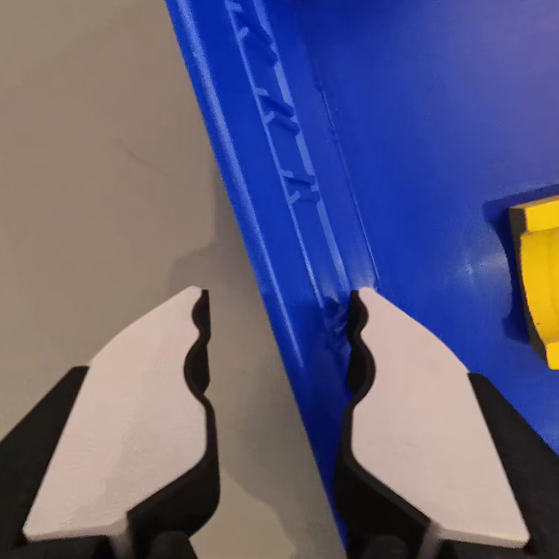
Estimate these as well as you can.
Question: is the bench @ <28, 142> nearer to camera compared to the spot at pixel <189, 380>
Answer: No.

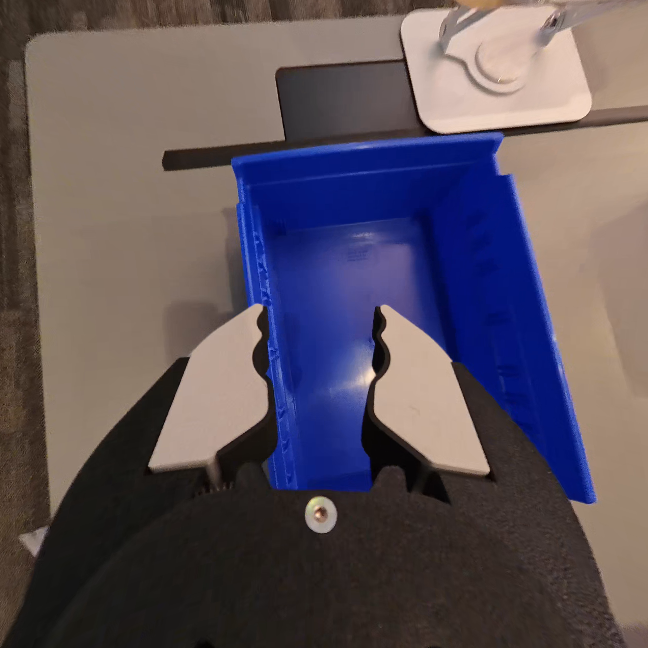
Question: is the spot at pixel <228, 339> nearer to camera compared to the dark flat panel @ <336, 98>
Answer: Yes.

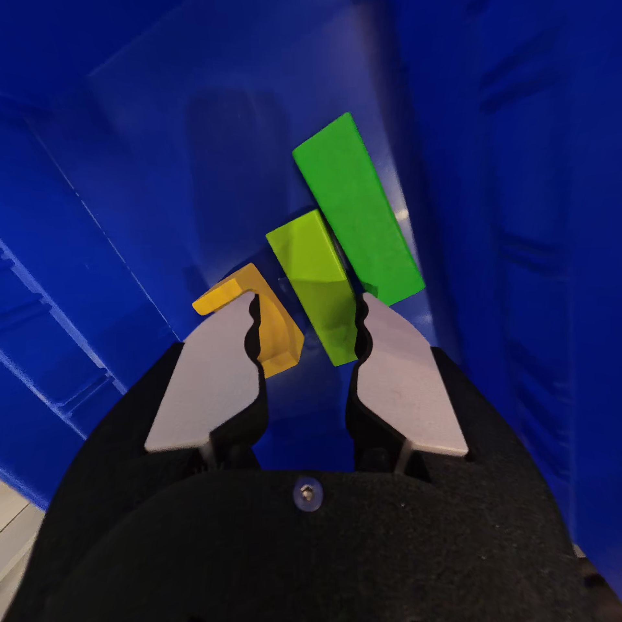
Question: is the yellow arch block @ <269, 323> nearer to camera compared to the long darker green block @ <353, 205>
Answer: No.

